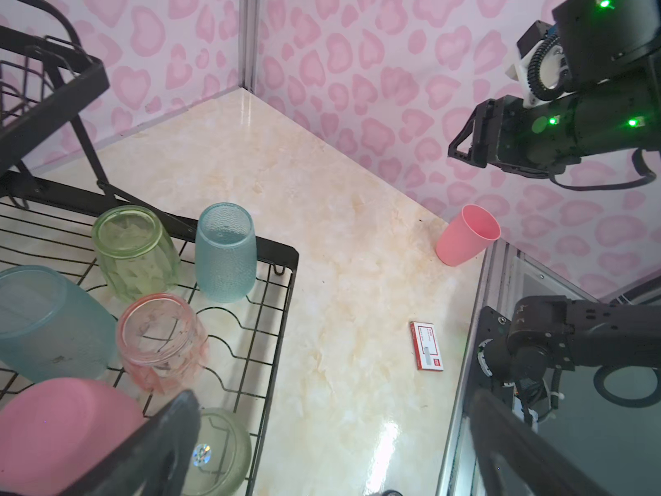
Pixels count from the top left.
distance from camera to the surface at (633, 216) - 52.2 cm
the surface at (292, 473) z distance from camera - 31.6 cm
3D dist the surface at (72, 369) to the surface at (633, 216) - 87.0 cm
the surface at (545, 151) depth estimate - 27.6 cm
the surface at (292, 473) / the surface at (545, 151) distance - 42.1 cm
